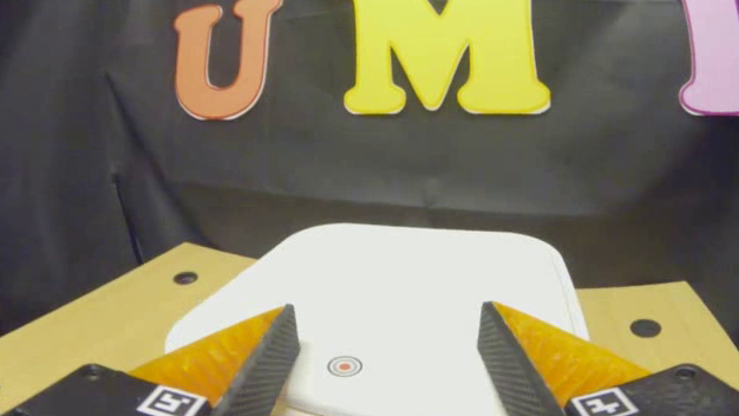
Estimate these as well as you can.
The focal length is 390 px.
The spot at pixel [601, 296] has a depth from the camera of 22 inches.
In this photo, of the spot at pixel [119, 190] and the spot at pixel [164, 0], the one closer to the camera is the spot at pixel [164, 0].
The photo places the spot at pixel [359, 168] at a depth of 26 inches.
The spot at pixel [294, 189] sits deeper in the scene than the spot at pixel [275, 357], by 24 inches.
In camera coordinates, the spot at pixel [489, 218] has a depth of 24 inches.
